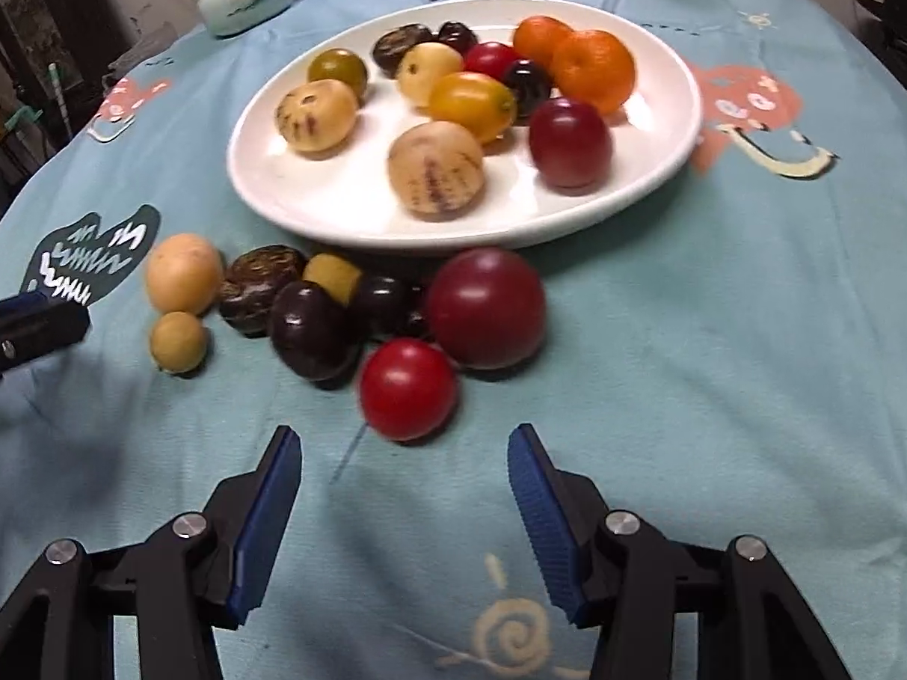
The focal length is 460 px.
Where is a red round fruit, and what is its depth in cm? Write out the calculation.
Location: (406, 385)
Edge pixels: (407, 338), (407, 440)
Size in the image = 440 − 338 = 102 px
Actual size ≈ 3.2 cm
Depth = focal length × actual size ÷ size in the image = 460 × 3.2 ÷ 102 = 14.4 cm
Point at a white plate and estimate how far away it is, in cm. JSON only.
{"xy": [339, 200], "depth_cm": 21.8}
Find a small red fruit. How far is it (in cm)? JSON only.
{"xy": [568, 132], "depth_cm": 16.5}
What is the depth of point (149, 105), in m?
0.414
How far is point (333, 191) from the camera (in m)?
0.224
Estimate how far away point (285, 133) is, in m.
0.233
